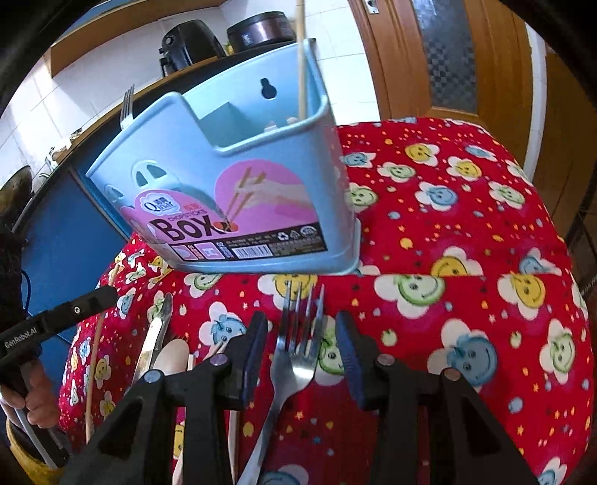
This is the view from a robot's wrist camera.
Please compare the knife at x=153, y=343 and the metal fork at x=295, y=358 and say which is nearer to the camera. -> From the camera's viewpoint, the closer of the knife at x=153, y=343 and the metal fork at x=295, y=358 is the metal fork.
Please compare pixel x=263, y=305 and pixel x=184, y=78 and say which is nearer to the camera. -> From the camera's viewpoint, the closer of pixel x=263, y=305 and pixel x=184, y=78 is pixel x=263, y=305.
Please compare pixel x=435, y=393 and the pale spoon at x=172, y=358 and say which is nearer to the camera. -> From the camera's viewpoint, the closer of pixel x=435, y=393 and the pale spoon at x=172, y=358 is pixel x=435, y=393.
Please compare pixel x=262, y=301 and pixel x=130, y=251 and say which is nearer to the camera. -> From the camera's viewpoint, the closer of pixel x=262, y=301 and pixel x=130, y=251 is pixel x=262, y=301.
Please compare pixel x=382, y=312 and pixel x=427, y=162 and say which is nearer to the camera. -> From the camera's viewpoint, the closer of pixel x=382, y=312 and pixel x=427, y=162 is pixel x=382, y=312.
So how far is the pale spoon at x=172, y=358 from the metal fork at x=295, y=358? No need to be exact. -> As the crow flies, the pale spoon at x=172, y=358 to the metal fork at x=295, y=358 is 0.09 meters.
